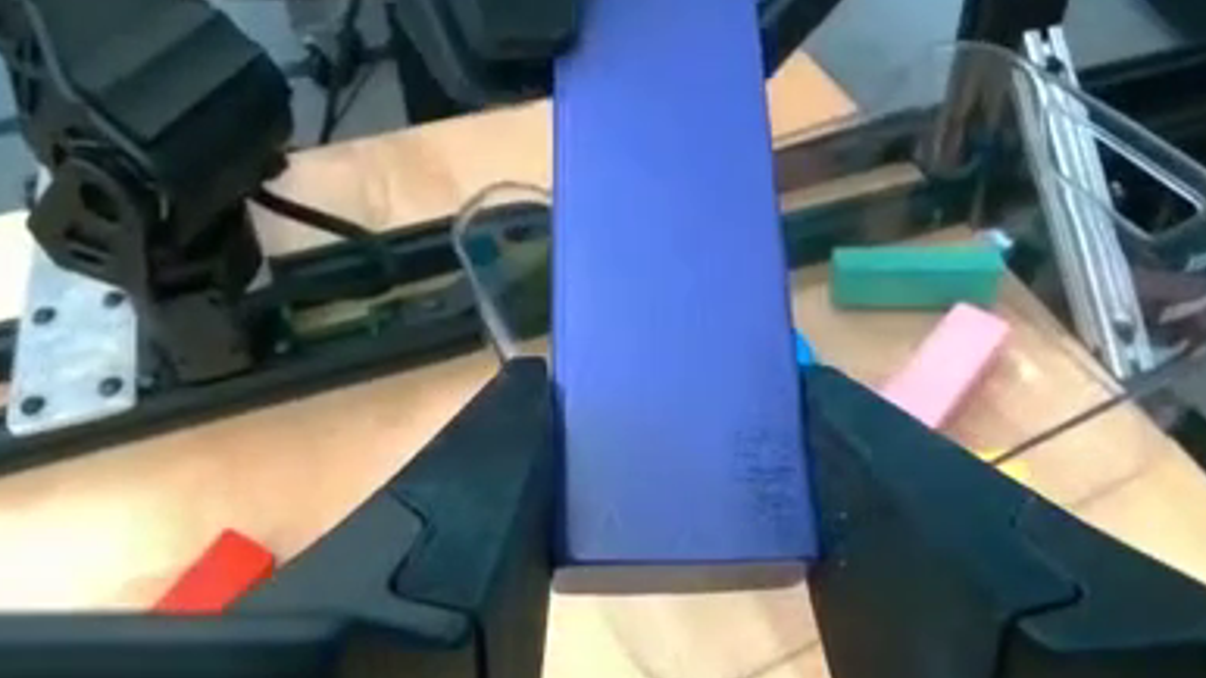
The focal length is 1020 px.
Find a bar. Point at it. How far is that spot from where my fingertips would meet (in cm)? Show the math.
Where the fingertips would meet: pixel (673, 427), depth ≈ 11.0 cm
Bar: pixel (660, 273), depth ≈ 10.3 cm
Ahead = object depth - fingertip depth = 10.3 - 11.0 = -0.7 cm
Right of the fingertips ≈ -0.2 cm
Down from the fingertips ≈ -1.7 cm
Distance = sqrt(ahead^2 + right^2 + down^2) = sqrt((-0.7)^2 + (-0.2)^2 + (-1.7)^2) = 1.8 cm
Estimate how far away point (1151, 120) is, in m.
0.564
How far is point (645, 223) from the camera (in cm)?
10.5
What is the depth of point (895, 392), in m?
0.404
